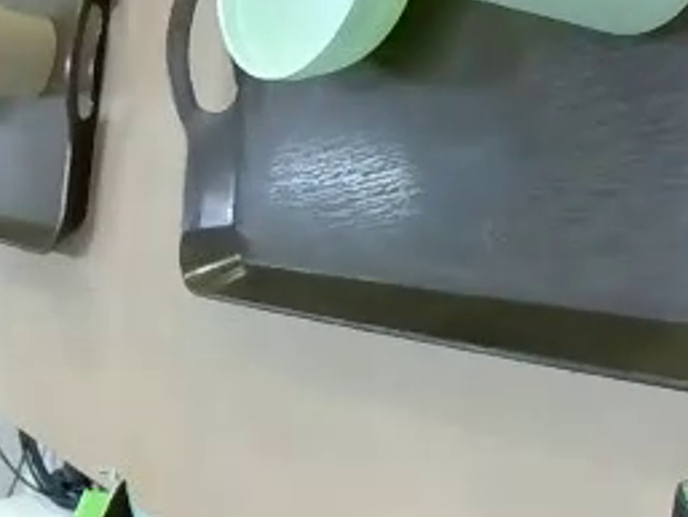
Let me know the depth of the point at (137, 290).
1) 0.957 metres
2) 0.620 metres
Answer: 2
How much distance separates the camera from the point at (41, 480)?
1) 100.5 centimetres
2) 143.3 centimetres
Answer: 1
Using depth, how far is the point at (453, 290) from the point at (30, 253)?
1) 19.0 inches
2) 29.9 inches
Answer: 1
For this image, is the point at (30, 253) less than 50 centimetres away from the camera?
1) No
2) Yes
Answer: 1
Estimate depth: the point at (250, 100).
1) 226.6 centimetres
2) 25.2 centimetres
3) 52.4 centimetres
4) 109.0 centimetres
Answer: 3
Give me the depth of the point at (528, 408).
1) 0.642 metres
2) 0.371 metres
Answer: 2
